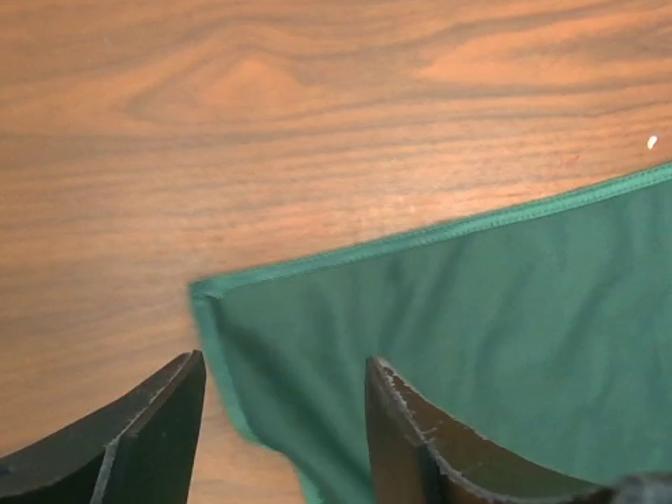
Operator: What's the depth of the point at <538, 294> in this frame?
Robot: 10 in.
Operator: For this image, determine the depth of the point at <32, 204>.
Robot: 9 in.
Operator: Range to the point at <329, 129>?
Robot: 10 in.
Operator: For this image, determine the depth of the point at <44, 280>.
Robot: 9 in.
Operator: What's the straight distance from the point at <372, 353> over to the point at <32, 204>?
Robot: 7 in.
Operator: Along the viewing direction, how far away is the point at <387, 242>?
Robot: 10 in.
Operator: What's the depth to the point at <372, 353>?
Robot: 10 in.
